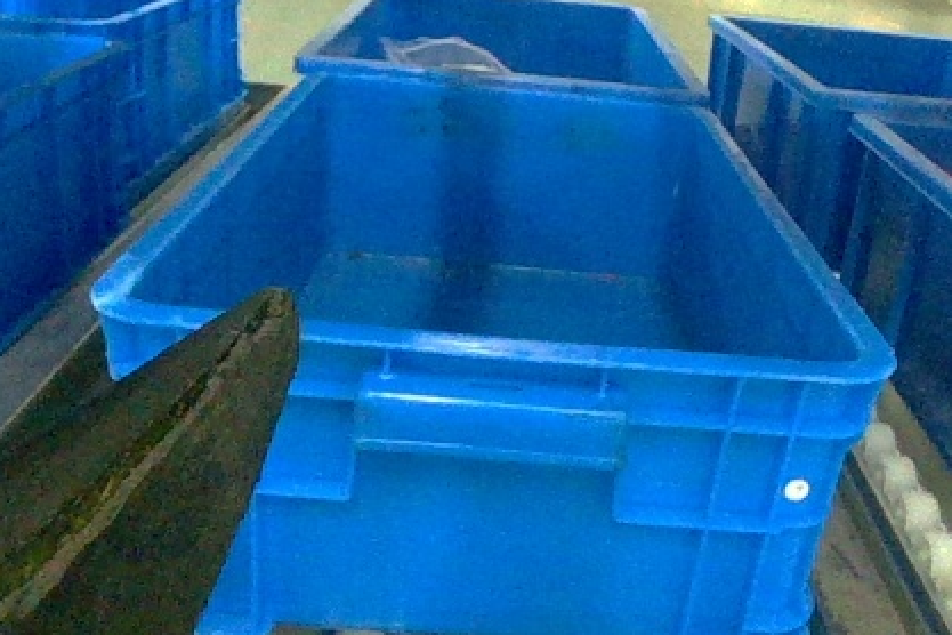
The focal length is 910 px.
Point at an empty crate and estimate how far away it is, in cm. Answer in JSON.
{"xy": [512, 293], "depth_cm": 75.1}
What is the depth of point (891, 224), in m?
0.691
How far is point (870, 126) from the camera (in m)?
0.715
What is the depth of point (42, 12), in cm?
109.9
